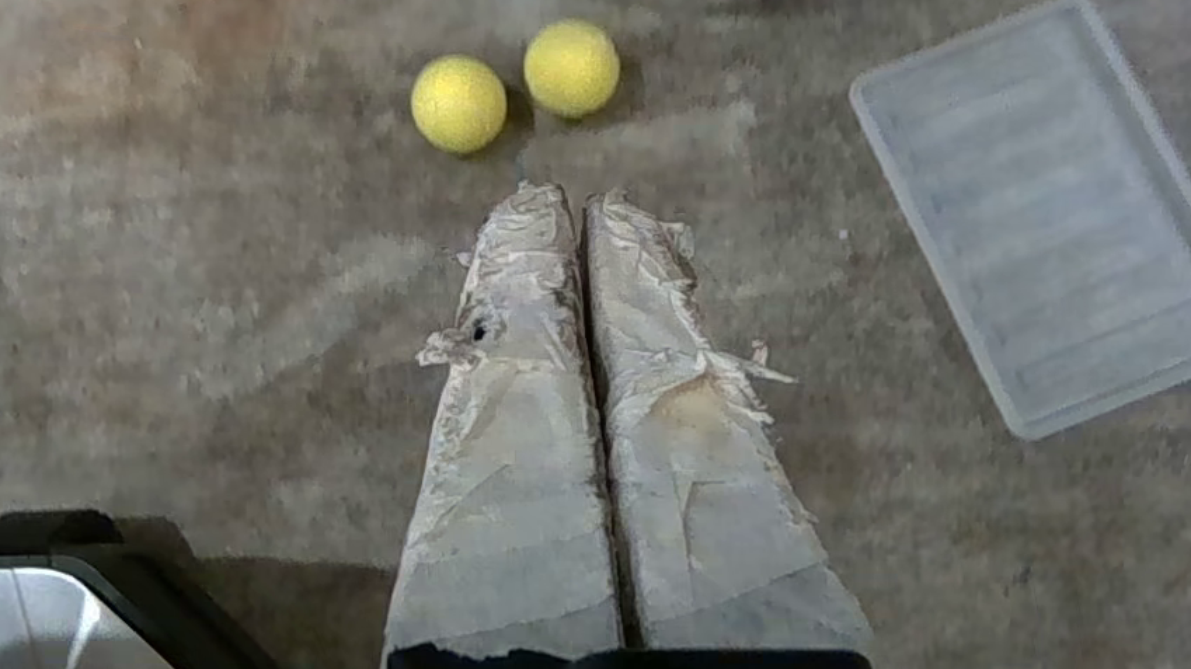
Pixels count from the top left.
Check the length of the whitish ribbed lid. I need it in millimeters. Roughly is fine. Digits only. 276
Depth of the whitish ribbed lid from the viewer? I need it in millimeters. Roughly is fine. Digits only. 626
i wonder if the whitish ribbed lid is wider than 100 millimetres yes
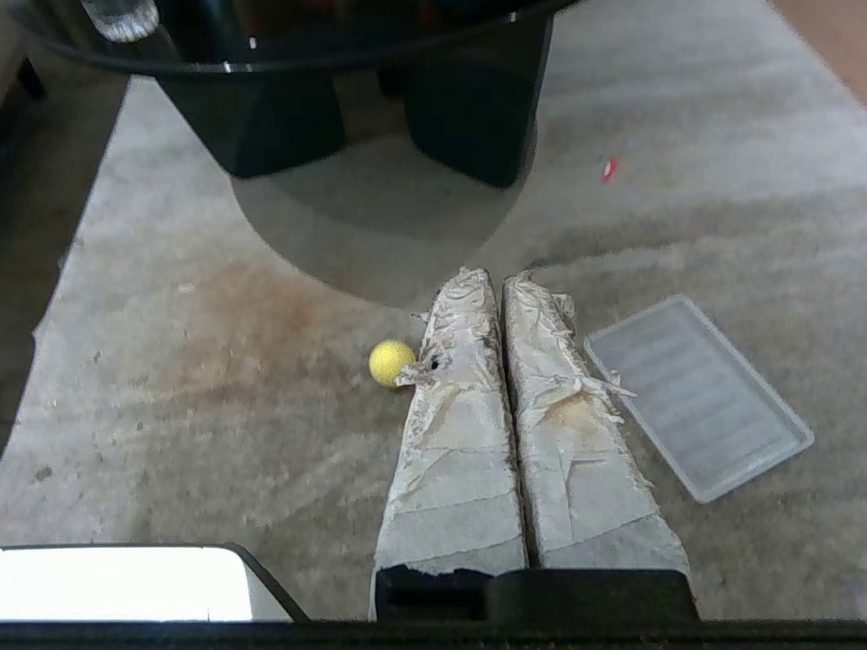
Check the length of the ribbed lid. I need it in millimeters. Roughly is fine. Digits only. 273
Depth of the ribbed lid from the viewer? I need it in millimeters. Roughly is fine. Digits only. 801
